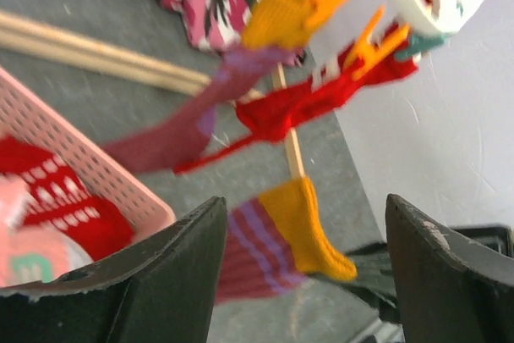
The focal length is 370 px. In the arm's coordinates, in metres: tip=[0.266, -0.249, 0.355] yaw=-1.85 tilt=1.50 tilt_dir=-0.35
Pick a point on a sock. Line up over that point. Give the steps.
Sock: at (278, 246)
Spot straight below the gripper: (60, 319)
Gap right in the image: about 0.054 m
Gap up in the image: about 0.018 m
Image right, in the arm's axes = (cos(yaw), sin(yaw)) = (cos(-1.85), sin(-1.85)) = (-0.276, -0.961)
Image up, in the arm's axes = (-sin(yaw), cos(yaw)) = (0.961, -0.276)
Move = gap right * image right + gap up * image up = 0.054 * (-0.276, -0.961) + 0.018 * (0.961, -0.276) = (0.002, -0.057) m
New position = tip + move = (0.266, -0.249) + (0.002, -0.057) = (0.268, -0.306) m
Distance to move = sqrt(0.002^2 + (-0.057)^2) = 0.057 m
Lined up to begin with (within 0.02 m)? 0.057 >= 0.02, so no
